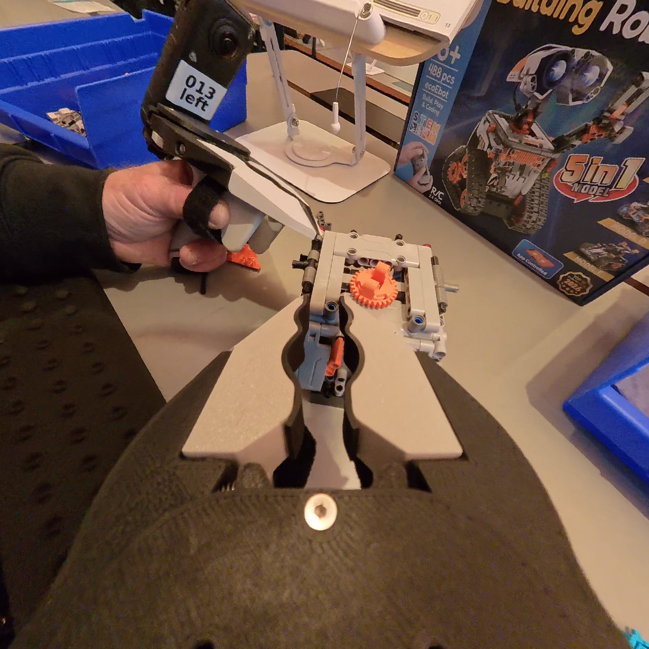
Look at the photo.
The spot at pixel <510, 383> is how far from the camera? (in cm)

25

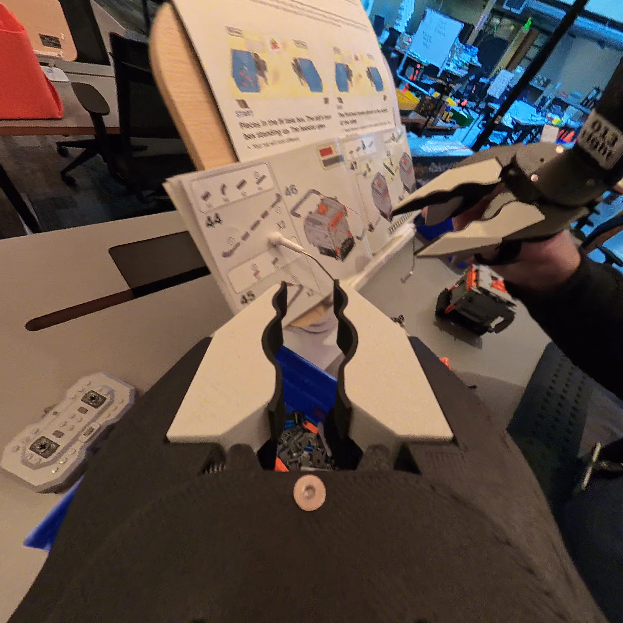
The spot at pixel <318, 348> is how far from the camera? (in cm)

42

